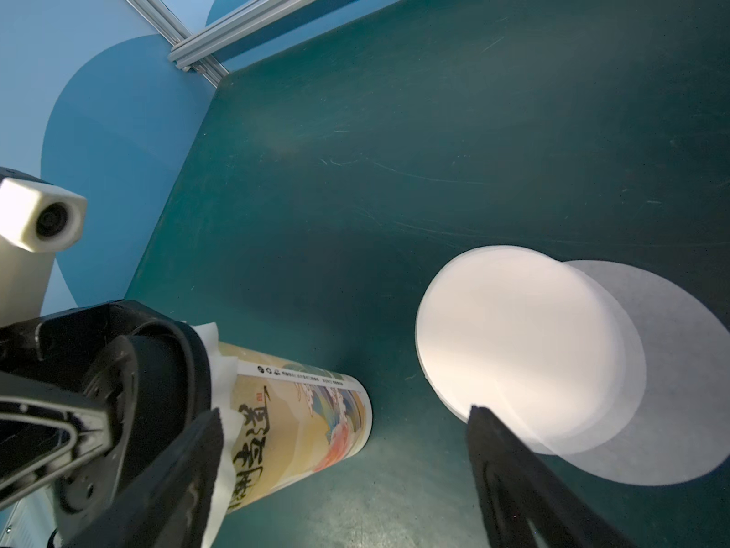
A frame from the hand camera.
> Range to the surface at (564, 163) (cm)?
About 27.0 centimetres.
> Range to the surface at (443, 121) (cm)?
About 34.2 centimetres.
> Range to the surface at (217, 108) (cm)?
About 62.9 centimetres.
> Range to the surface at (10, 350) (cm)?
About 11.8 centimetres.
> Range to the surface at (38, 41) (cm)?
About 44.0 centimetres.
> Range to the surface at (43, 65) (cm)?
About 44.7 centimetres.
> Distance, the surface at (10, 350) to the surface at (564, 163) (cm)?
About 37.0 centimetres.
